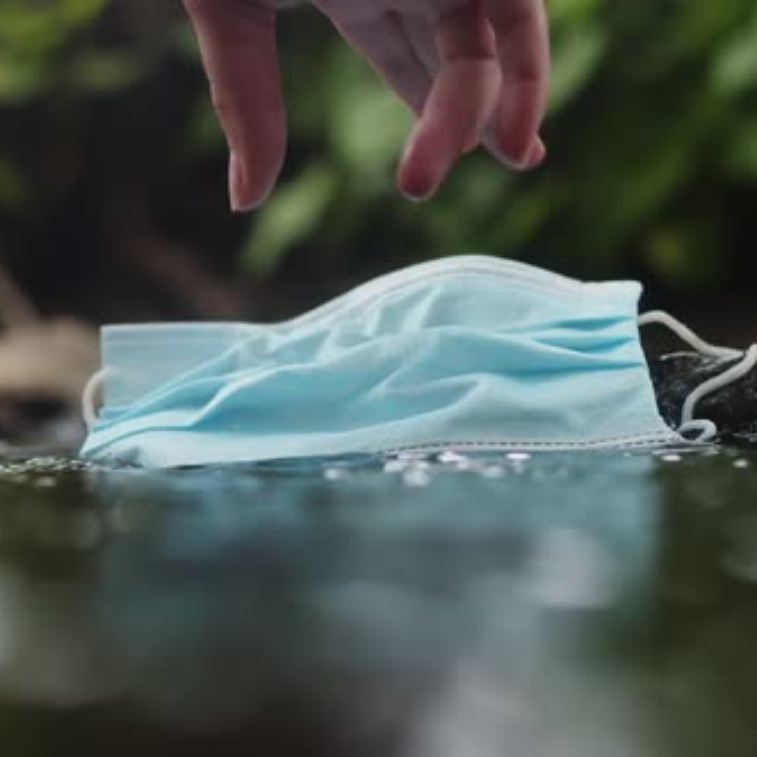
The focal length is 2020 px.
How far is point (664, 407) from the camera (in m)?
0.610
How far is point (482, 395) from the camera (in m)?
0.580
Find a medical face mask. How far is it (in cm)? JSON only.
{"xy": [397, 372], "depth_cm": 59.8}
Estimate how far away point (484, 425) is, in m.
0.579
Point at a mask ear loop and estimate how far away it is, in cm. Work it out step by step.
Location: (707, 384)
Endpoints: (676, 318), (714, 438)
Span in the image = sqrt((714 - 676)^2 + (438 - 318)^2) = 126 px
Real span: about 3.7 cm
Distance from the camera = focal length * real span / span in the image = 2020 * 3.7 / 126 = 59.3 cm
